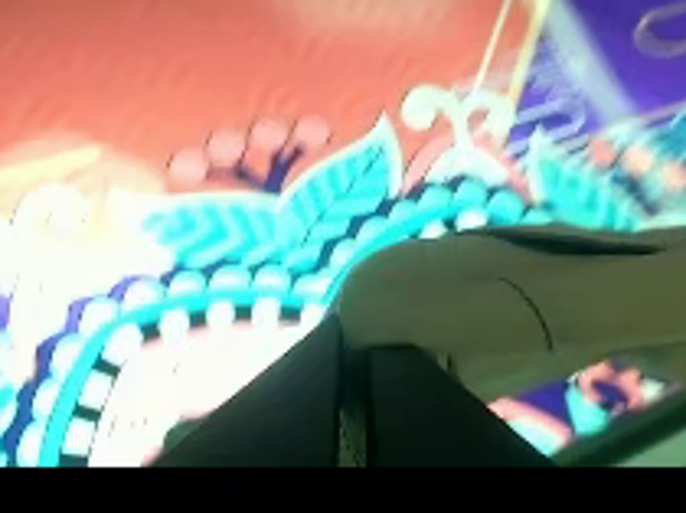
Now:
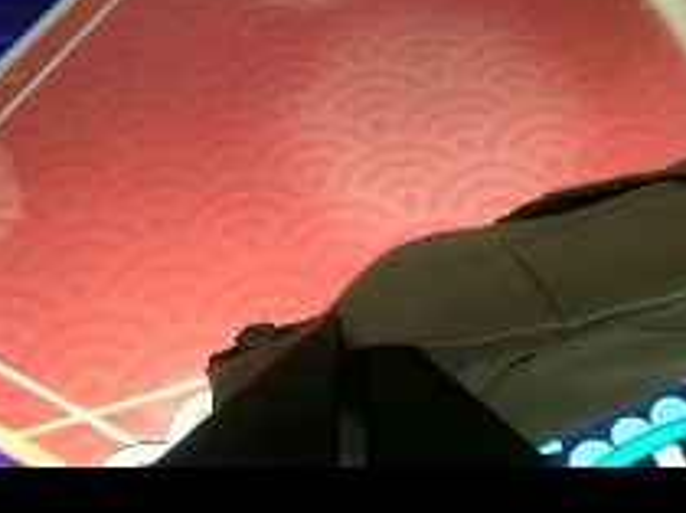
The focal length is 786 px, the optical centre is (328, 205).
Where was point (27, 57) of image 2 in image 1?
out of view
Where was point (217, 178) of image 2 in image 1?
[41, 1]
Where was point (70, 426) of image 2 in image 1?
out of view
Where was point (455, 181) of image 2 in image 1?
[253, 9]
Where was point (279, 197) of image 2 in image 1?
[99, 19]
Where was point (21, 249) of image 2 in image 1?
out of view
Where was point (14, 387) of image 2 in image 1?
out of view
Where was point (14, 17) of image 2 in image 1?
out of view
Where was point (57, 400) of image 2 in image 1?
out of view
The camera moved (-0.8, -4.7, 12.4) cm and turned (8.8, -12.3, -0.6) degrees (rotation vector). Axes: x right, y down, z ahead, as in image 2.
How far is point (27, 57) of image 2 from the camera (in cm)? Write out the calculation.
Same point in image 1: out of view, so can't triangulate
Depth ≈ 66.4 cm
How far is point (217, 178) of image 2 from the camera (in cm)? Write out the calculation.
Same point in image 1: (41, 1)
Lens distortion: small
Corrected for the turn = (41, 1) rotated by (-8.8, 12.3, 0.6) degrees = (227, 131)
Parallax in y = 131 - 178 = -47 px
Pixels from centre = 131 - 205 = -74 px
Depth = (focal length * move down - pixels from centre * move ahead) / parallax = (786 * (-4.7) - (-74) * 12.4) / (-47) = (-3694.2 - (-917.6)) / (-47) = -2776.6 / (-47) = 59.1 cm
